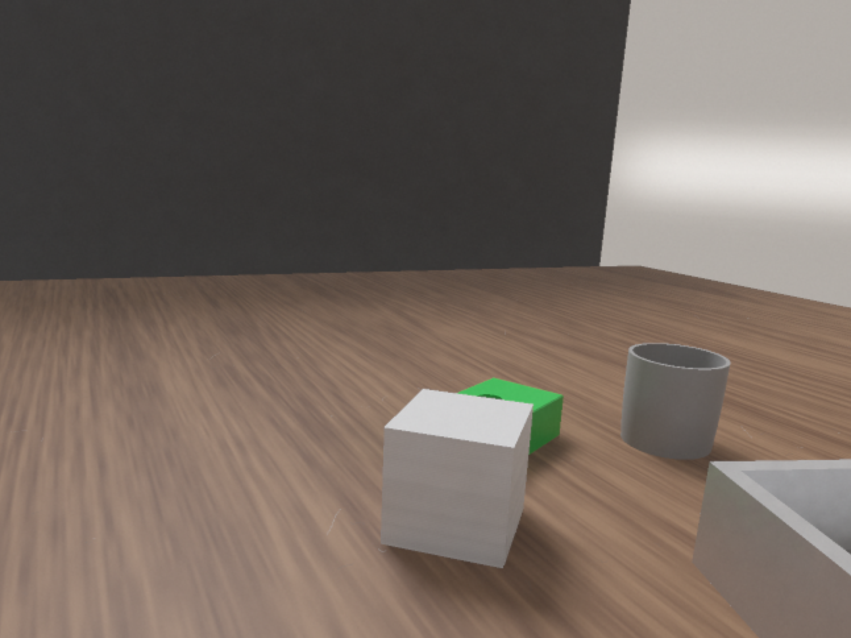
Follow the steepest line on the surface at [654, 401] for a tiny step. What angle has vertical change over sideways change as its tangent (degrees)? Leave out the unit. 89
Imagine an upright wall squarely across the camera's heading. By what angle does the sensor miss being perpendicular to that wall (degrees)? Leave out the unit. 78
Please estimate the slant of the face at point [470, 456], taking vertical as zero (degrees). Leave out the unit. 0
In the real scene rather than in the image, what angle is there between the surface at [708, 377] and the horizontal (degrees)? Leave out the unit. 90
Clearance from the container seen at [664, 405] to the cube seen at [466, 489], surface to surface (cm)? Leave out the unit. 7.2
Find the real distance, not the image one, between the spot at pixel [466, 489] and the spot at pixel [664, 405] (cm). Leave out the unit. 10.9
